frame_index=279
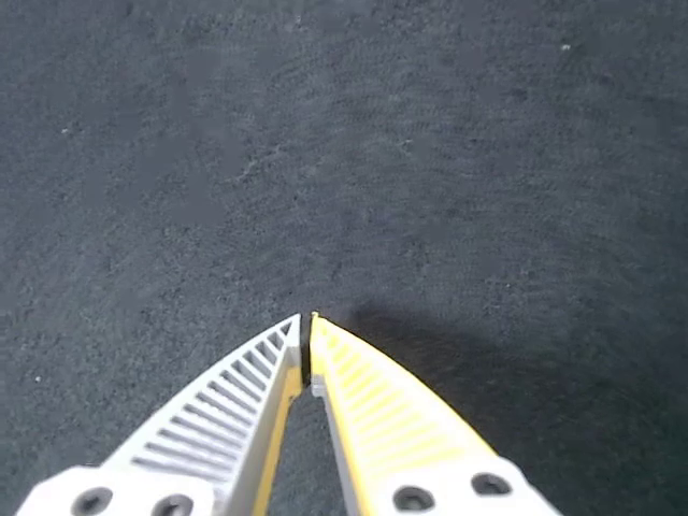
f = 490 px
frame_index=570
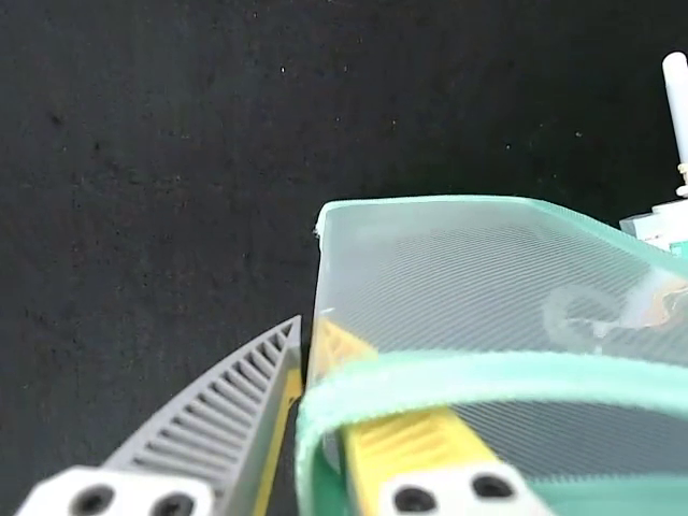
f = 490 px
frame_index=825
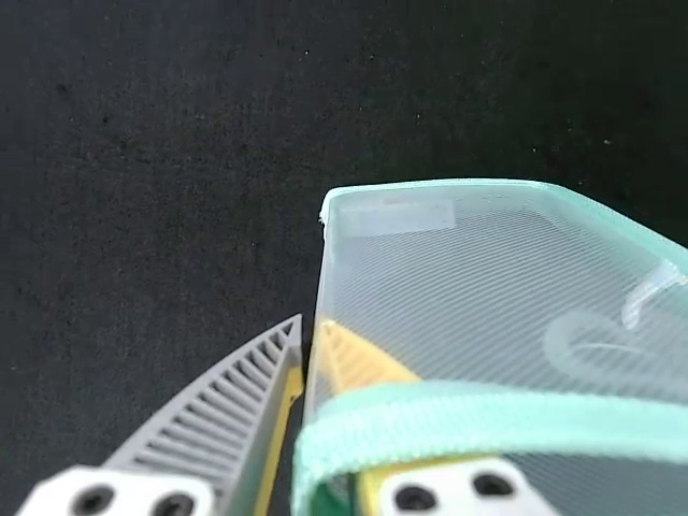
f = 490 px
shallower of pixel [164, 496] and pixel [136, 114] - Pixel [164, 496]
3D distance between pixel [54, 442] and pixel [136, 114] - 7.2 in
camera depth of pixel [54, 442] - 10.5 in
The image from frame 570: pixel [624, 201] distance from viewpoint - 11.0 in
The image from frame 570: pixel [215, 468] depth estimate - 3.1 in
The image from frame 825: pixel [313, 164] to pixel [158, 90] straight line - 3.4 in
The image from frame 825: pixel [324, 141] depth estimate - 9.7 in
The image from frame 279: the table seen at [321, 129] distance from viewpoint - 5.6 in
